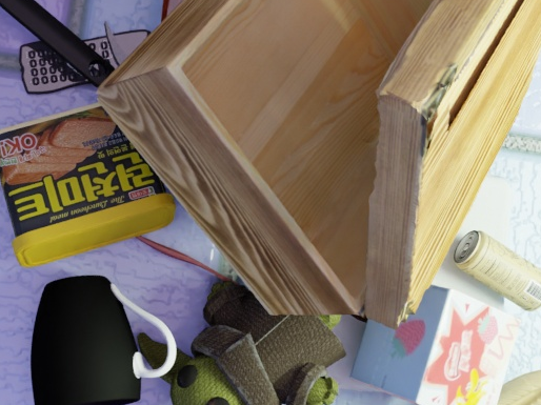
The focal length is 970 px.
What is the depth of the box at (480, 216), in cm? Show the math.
Edges: (330, 373), (512, 192)
Actual span parallel to the image plane: about 22.6 cm
Span in the image = sqrt((512 - 330)^2 + (373 - 192)^2) = 257 px
Depth = focal length * actual span / span in the image = 970 * 22.6 / 257 = 85.3 cm
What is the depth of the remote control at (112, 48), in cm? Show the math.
Edges: (18, 57), (149, 34)
Actual span parallel to the image plane: about 11.6 cm
Span in the image = sqrt((149 - 18)^2 + (57 - 34)^2) = 133 px
Depth = focal length * actual span / span in the image = 970 * 11.6 / 133 = 84.6 cm
